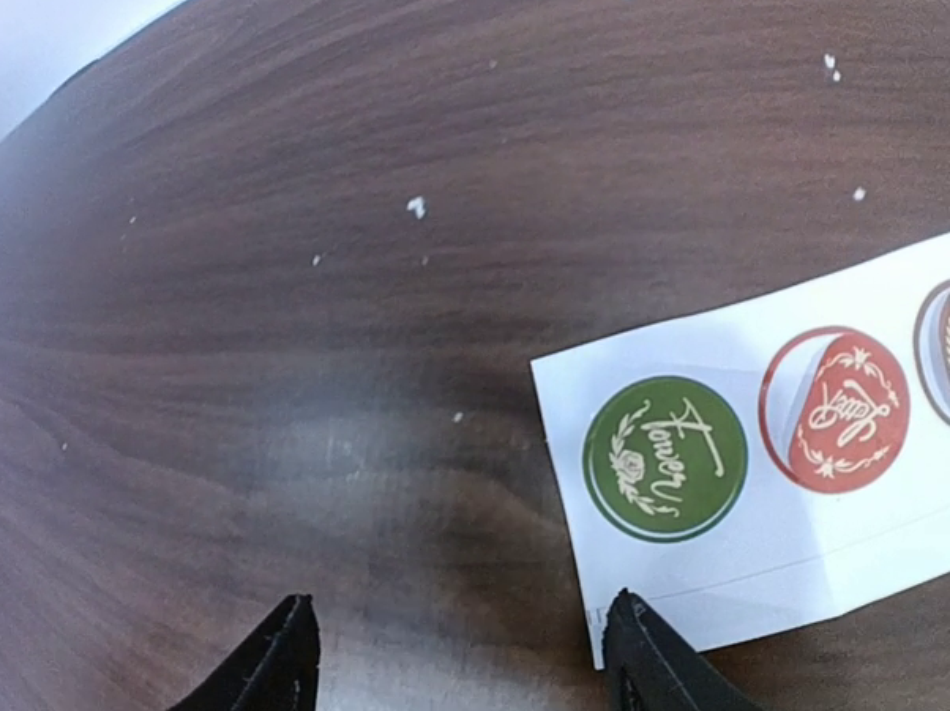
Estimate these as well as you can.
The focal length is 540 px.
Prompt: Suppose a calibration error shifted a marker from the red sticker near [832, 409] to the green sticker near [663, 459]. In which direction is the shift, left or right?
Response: left

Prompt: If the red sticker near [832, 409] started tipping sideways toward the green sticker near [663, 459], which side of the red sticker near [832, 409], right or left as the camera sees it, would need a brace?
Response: left

